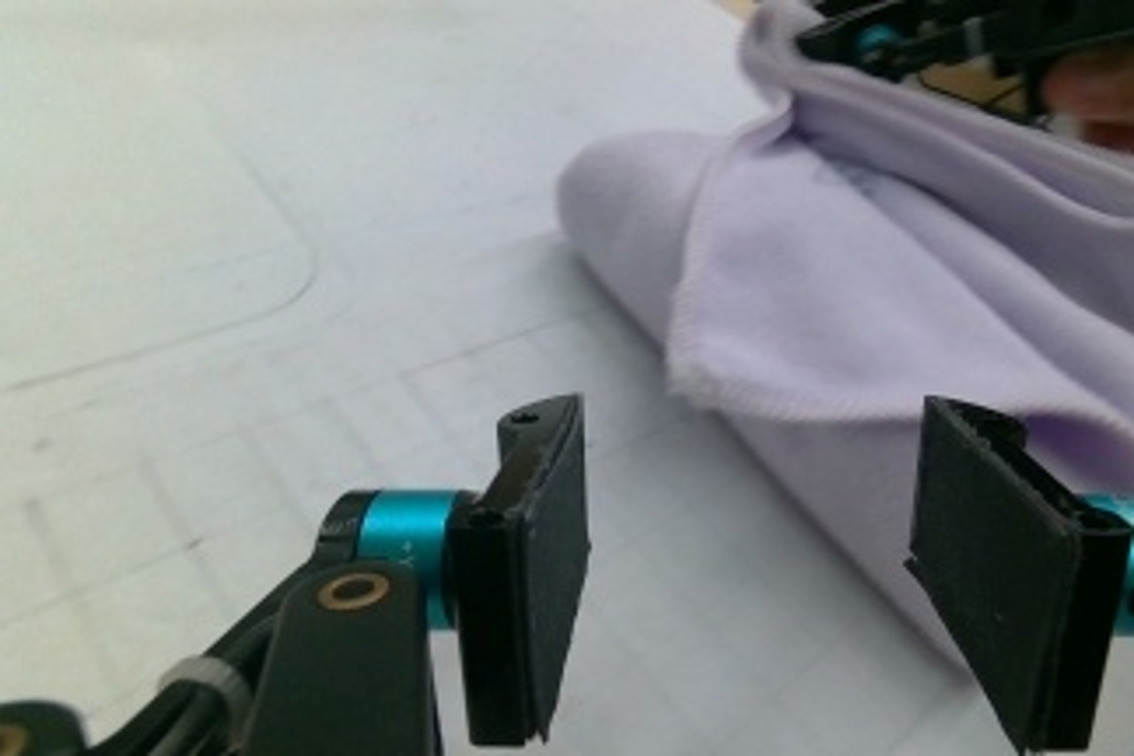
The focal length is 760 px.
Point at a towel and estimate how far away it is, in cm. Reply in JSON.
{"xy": [995, 222], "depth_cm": 21.3}
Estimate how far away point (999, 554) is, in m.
0.083
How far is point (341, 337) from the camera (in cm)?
19.9
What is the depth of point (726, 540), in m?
0.190
